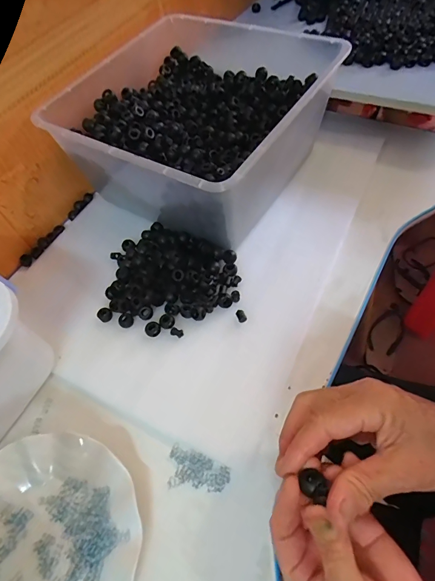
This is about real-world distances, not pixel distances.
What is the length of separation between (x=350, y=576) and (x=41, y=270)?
476 millimetres

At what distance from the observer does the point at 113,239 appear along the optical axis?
20.06 inches

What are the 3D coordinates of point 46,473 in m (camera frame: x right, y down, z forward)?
(-0.169, 0.182, 0.358)

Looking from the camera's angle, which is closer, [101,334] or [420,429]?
[420,429]

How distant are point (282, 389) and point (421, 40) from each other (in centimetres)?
58.7

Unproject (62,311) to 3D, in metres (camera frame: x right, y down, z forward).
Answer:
(-0.193, 0.026, 0.452)

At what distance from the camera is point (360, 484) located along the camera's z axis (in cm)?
22.9

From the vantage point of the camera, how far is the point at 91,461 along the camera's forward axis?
0.352m

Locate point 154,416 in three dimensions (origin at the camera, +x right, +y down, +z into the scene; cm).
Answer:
(-6.6, 13.1, 37.8)

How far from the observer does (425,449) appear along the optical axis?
8.89 inches

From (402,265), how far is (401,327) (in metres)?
0.234

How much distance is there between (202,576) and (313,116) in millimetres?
591

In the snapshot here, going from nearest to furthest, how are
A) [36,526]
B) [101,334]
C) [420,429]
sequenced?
[420,429]
[36,526]
[101,334]

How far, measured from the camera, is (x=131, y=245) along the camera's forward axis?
490 mm

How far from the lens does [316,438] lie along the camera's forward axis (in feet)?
0.801

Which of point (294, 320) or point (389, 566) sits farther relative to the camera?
point (294, 320)

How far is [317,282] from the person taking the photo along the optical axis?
1.439 ft

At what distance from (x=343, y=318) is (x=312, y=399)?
167 millimetres

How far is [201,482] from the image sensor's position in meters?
0.341

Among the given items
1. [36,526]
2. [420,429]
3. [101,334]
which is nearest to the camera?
[420,429]

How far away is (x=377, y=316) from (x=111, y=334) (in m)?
0.879

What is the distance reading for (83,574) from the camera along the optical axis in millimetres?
310

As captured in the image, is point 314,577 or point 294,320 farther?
point 294,320
